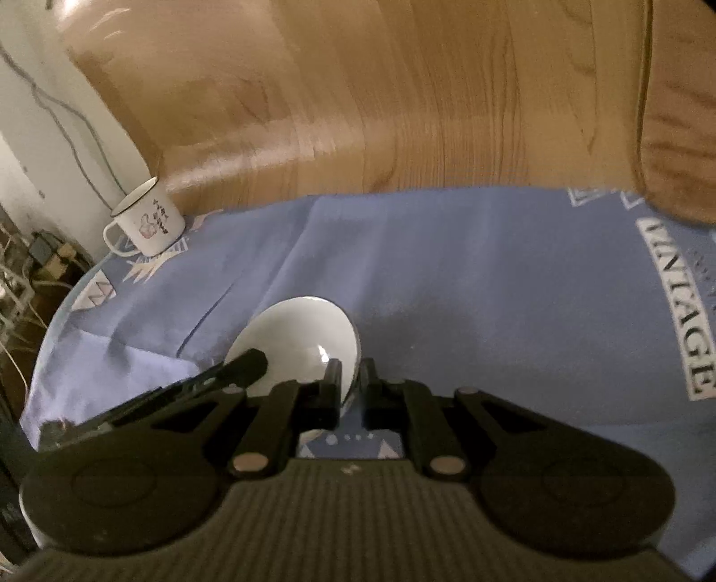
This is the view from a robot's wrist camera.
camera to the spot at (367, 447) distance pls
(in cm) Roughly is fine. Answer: about 16 cm
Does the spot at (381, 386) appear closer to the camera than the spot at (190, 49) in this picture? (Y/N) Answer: Y
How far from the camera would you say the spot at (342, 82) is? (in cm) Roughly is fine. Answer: about 29 cm
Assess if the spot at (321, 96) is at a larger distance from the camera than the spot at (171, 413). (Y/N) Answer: Y
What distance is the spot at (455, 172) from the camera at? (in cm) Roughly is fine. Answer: about 31 cm
